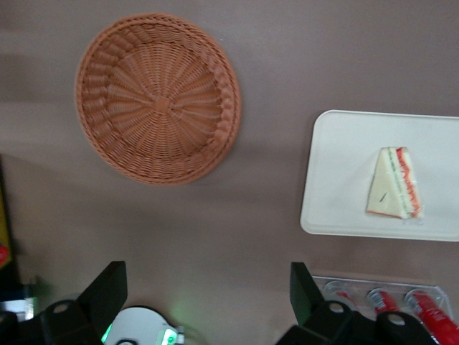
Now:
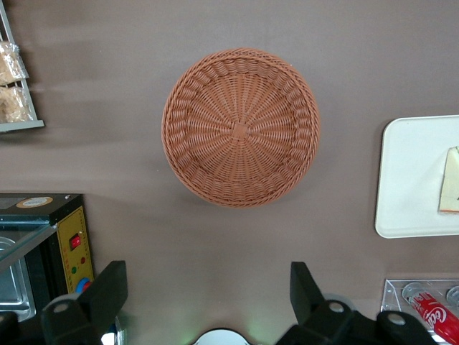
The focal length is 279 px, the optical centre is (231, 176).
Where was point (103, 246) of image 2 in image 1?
[21, 210]
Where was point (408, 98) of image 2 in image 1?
[343, 90]
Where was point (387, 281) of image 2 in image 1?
hidden
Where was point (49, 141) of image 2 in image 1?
out of view
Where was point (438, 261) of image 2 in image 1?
[362, 262]
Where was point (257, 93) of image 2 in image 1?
[183, 65]
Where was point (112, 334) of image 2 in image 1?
[22, 301]
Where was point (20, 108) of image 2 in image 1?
out of view
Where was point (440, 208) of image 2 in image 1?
[368, 208]
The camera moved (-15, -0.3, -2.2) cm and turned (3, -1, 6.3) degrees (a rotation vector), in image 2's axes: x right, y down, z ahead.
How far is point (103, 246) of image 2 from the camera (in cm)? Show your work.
Match in image 1: (21, 210)
Lens distortion: small
Corrected for the turn = (21, 210) rotated by (-3, 1, -6.3) degrees = (32, 247)
Shift in x = 32 - 103 = -71 px
Pixels from centre = 32 - 231 = -199 px
Depth = (focal length * move right - pixels from centre * move ahead) / shift = (279 * (-15) - (-199) * (-2.2)) / (-71) = (-4185 - 437.8) / (-71) = -4622.8 / (-71) = 65.1 cm
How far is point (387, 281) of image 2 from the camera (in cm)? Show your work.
Match in image 1: hidden, so can't triangulate
Estimated depth: about 66.2 cm
